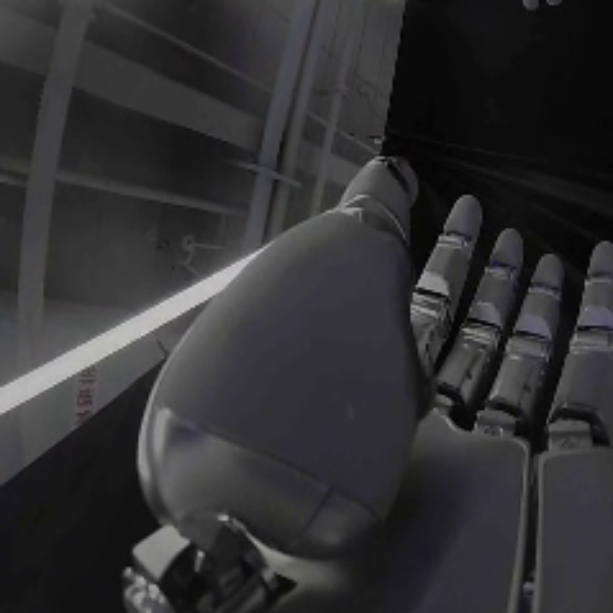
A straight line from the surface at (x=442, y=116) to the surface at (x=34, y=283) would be 2.11m long.
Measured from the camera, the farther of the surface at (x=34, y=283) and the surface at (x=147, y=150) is the surface at (x=147, y=150).
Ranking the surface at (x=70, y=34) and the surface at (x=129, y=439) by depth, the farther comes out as the surface at (x=70, y=34).
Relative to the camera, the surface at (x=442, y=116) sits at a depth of 1.18m.
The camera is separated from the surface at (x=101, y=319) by 2.17m.
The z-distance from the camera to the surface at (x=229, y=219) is 2.55m.
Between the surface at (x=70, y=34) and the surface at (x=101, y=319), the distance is 1.41m.
